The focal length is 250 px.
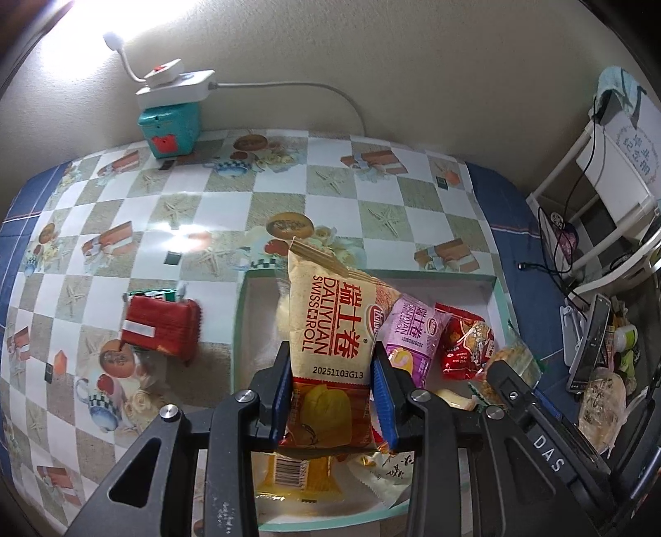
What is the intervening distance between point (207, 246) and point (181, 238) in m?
0.038

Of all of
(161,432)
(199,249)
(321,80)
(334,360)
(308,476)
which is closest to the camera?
(161,432)

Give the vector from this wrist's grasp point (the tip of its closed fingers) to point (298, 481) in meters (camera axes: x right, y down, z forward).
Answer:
(-0.022, 0.107, 0.011)

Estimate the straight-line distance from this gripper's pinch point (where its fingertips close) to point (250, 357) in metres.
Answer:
0.109

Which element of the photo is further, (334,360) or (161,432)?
(334,360)

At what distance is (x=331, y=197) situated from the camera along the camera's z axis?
30.6cm

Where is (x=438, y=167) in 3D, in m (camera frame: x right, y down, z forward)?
(0.184, -0.195, 0.368)

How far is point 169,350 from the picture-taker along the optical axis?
0.159m

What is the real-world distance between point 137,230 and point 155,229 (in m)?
0.029

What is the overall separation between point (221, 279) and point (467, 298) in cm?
27.9

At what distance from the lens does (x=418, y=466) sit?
0.172ft

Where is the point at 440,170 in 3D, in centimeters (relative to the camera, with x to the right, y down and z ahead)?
(18.6, -19.0, 36.7)

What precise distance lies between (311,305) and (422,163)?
370mm

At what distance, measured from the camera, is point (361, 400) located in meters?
0.098

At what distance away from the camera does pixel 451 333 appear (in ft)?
0.755

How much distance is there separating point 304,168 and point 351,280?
26.5 centimetres

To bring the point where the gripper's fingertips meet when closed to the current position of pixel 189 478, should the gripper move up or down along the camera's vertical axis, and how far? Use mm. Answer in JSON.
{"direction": "down", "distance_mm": 24}

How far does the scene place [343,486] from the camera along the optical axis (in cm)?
17.4

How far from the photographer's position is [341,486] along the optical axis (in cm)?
17.4

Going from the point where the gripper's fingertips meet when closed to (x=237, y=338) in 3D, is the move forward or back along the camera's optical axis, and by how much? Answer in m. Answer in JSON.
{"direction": "forward", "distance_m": 0.064}

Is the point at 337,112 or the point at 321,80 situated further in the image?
the point at 337,112

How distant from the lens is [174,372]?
193 millimetres

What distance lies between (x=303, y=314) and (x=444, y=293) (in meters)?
0.220

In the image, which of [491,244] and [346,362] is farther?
[491,244]

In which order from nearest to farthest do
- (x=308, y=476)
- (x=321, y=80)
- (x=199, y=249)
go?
(x=308, y=476) → (x=199, y=249) → (x=321, y=80)

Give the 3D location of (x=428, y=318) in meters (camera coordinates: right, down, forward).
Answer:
(0.089, 0.031, 0.216)

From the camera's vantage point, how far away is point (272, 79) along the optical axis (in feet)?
0.891
